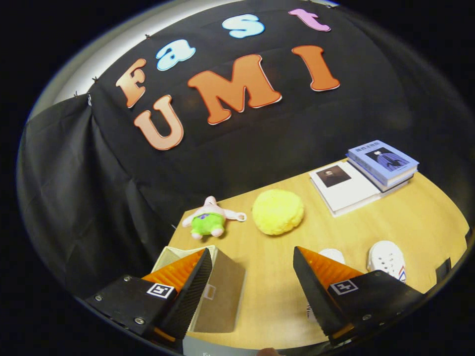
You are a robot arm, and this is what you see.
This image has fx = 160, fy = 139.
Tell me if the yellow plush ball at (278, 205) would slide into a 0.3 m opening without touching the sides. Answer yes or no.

Yes

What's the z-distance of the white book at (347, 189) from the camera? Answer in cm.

About 46.6 cm from the camera.

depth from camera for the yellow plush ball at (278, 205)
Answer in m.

Roughly 0.438 m.

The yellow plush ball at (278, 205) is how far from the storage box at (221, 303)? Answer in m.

0.321 m or so.

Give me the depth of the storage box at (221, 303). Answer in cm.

It's 24.4 cm away.

